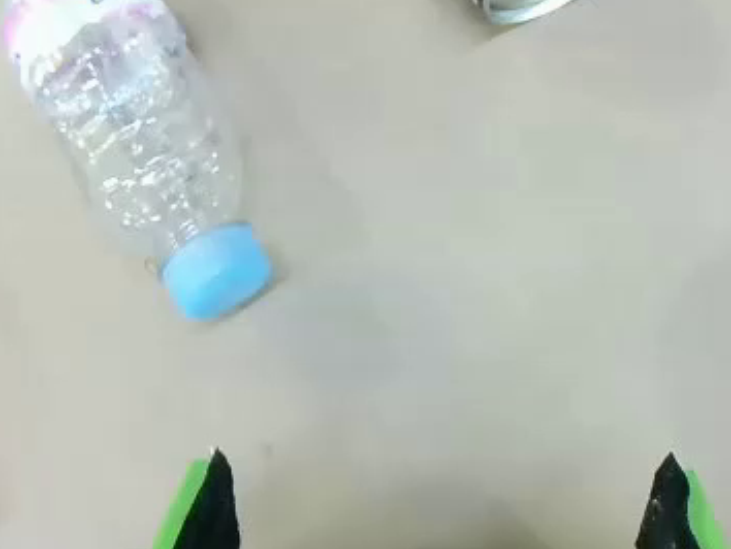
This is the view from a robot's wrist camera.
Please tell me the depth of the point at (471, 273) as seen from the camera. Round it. 10 inches
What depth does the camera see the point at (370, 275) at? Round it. 10 inches
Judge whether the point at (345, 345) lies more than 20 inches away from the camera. no
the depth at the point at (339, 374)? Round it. 10 inches
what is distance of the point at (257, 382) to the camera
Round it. 10 inches
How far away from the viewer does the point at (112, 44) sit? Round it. 9 inches
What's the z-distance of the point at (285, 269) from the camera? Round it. 10 inches
